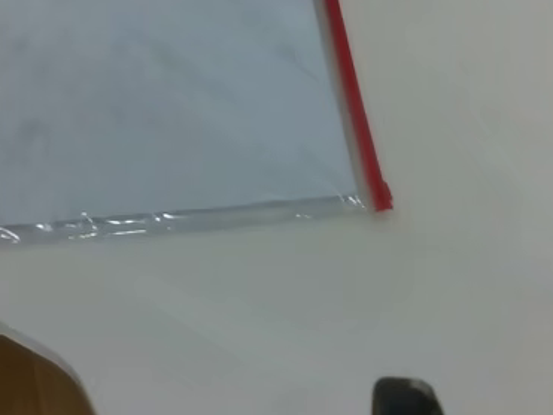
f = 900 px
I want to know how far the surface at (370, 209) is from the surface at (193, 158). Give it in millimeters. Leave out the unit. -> 109
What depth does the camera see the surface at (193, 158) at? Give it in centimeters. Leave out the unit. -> 53.7
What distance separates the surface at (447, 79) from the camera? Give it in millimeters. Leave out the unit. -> 587
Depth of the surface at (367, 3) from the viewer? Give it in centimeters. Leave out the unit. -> 61.1
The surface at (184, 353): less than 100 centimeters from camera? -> yes
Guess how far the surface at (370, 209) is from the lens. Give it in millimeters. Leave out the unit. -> 535
